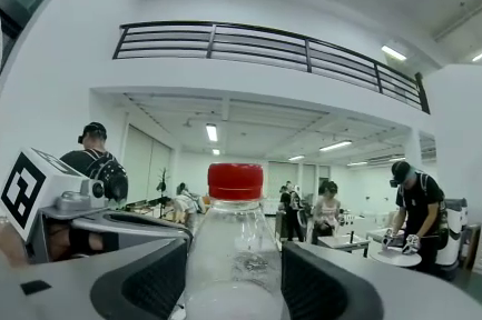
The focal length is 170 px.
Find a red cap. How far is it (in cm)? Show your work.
Pixel: (233, 182)
Opposite edges: (235, 163), (235, 200)
Span in the image = 200 − 163 = 37 px
True span ≈ 1.9 cm
Distance = focal length × true span / span in the image = 170 × 1.9 / 37 = 8.7 cm
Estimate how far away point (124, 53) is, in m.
2.30
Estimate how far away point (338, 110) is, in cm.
219.9
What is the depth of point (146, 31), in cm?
232.3
